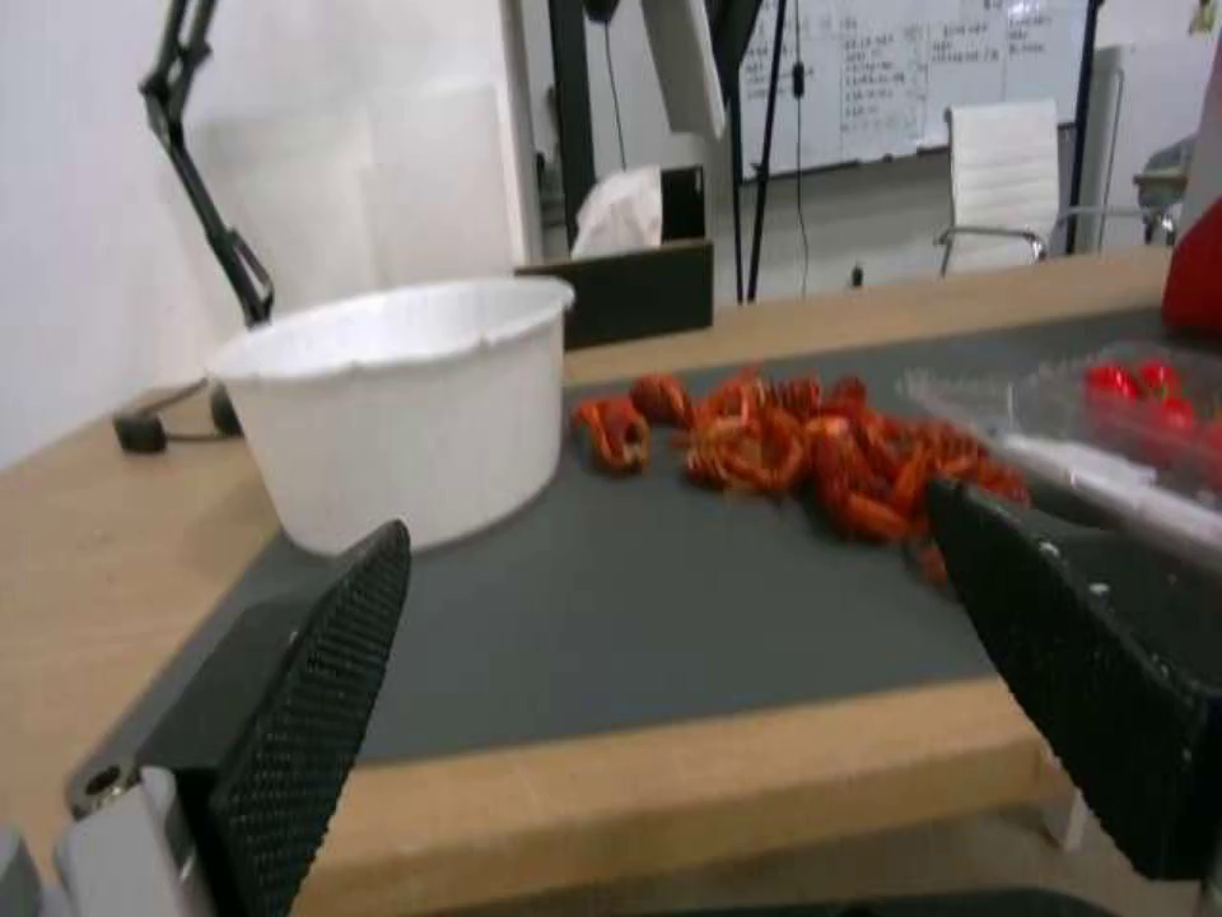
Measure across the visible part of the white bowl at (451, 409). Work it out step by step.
Physical size ≈ 17.5 cm
Endpoints: (252, 452), (560, 386)
Size in the image = √((560 - 252)² + (452 - 386)²) = 315 px
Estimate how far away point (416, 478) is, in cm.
33.1
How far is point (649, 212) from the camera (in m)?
0.720
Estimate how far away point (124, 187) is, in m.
0.706
